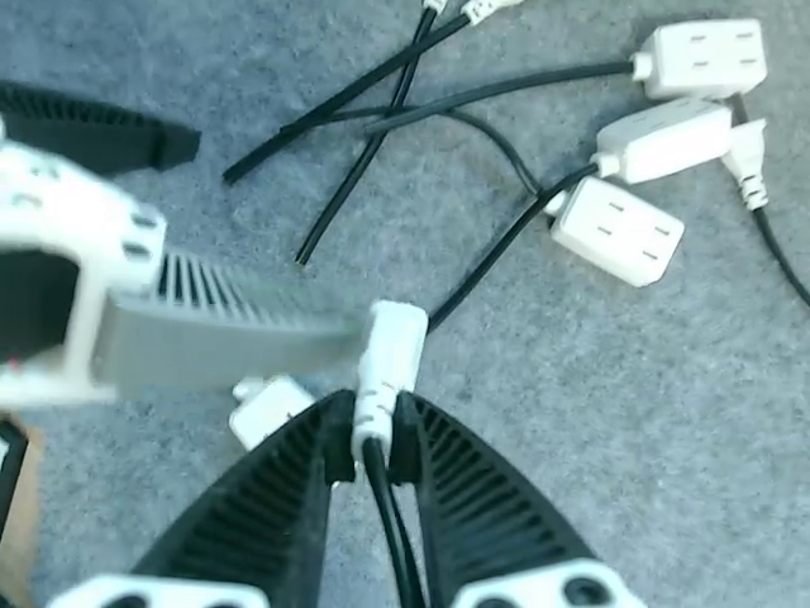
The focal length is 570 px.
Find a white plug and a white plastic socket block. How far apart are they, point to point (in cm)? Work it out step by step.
White plug: pixel (656, 142), depth: about 25.1 cm
White plastic socket block: pixel (605, 224), depth: about 25.6 cm
Difference in the image plane: about 4.1 cm
Depth difference = 25.6 - 25.1 = 0.5 cm
Distance = sqrt(difference in the image plane^2 + depth difference^2) = sqrt(4.1^2 + 0.5^2) = 4.1 cm
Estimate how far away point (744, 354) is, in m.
0.27
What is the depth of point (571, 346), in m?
0.27
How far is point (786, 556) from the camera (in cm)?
26.5
